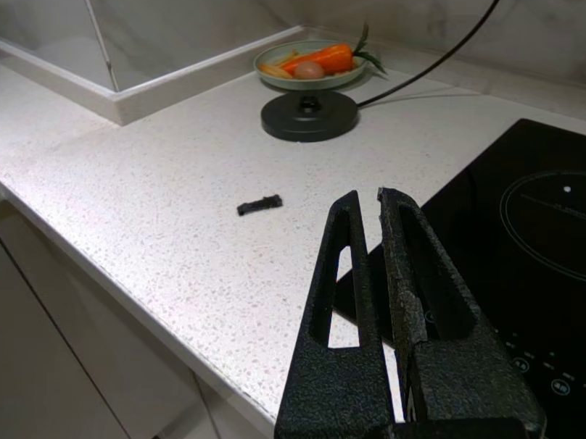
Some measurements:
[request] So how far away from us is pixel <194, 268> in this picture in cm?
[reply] Approximately 46.3 centimeters
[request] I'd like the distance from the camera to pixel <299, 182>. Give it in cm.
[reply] Approximately 56.0 centimeters
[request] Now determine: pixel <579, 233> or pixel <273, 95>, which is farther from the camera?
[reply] Pixel <273, 95>
